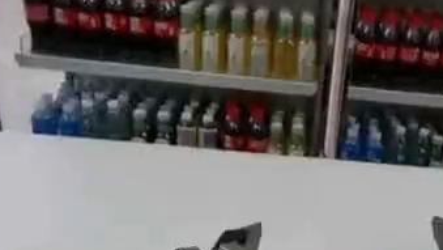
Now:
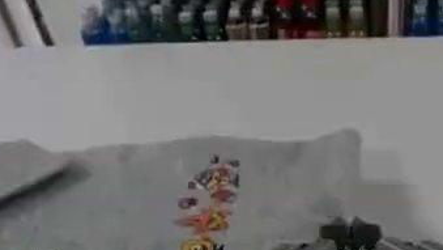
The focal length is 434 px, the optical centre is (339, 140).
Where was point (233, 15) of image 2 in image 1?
[185, 118]
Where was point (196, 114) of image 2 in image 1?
[165, 204]
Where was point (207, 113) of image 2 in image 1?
[174, 203]
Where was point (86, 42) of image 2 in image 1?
[34, 127]
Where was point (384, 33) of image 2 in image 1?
[321, 149]
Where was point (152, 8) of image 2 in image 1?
[108, 102]
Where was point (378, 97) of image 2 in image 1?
[309, 204]
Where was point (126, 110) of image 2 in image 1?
[105, 195]
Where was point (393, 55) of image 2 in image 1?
[324, 173]
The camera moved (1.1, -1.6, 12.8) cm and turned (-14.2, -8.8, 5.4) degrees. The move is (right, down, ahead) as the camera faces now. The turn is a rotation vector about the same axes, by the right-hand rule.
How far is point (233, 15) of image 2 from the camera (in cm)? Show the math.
Same point in image 1: (185, 118)
Lens distortion: small
Corrected for the turn = (185, 118) rotated by (14.2, 8.8, -5.4) degrees = (246, 22)
Disparity in x = 246 - 233 = 13 px
Pixels from centre = 246 - 339 = -93 px
Depth = (focal length × move right - pixels from centre × move ahead) / disparity = (434 × 1.1 - (-93) × 12.8) / 13 = (477.4 - (-1190.4)) / 13 = 1667.8 / 13 = 128.3 cm
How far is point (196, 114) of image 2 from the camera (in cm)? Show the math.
Same point in image 1: (165, 204)
Lens distortion: small
Corrected for the turn = (165, 204) rotated by (14.2, 8.8, -5.4) degrees = (241, 108)
Disparity in x = 241 - 196 = 45 px
Pixels from centre = 241 - 339 = -98 px
Depth = (focal length × move right - pixels from centre × move ahead) / disparity = (434 × 1.1 - (-98) × 12.8) / 45 = (477.4 - (-1254.4)) / 45 = 1731.8 / 45 = 38.5 cm
